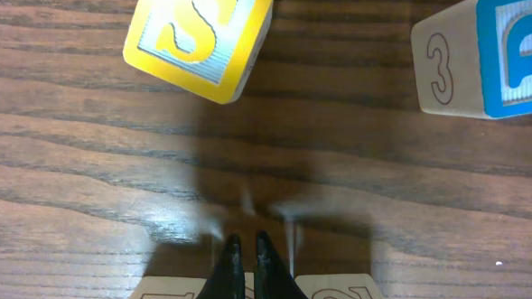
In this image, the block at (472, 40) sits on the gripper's right.
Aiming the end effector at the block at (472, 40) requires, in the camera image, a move up.
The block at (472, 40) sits sixty-eight millimetres from the camera.
